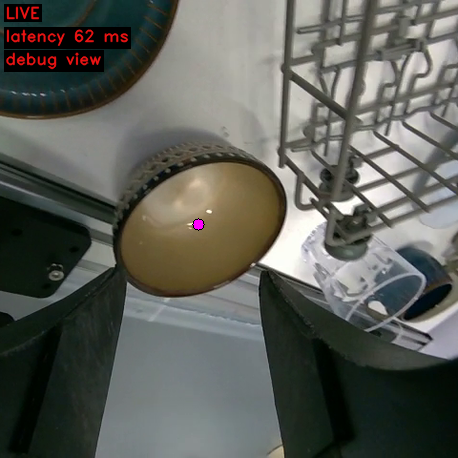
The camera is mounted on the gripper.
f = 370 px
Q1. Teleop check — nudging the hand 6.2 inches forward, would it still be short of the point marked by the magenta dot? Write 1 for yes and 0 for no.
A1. 0

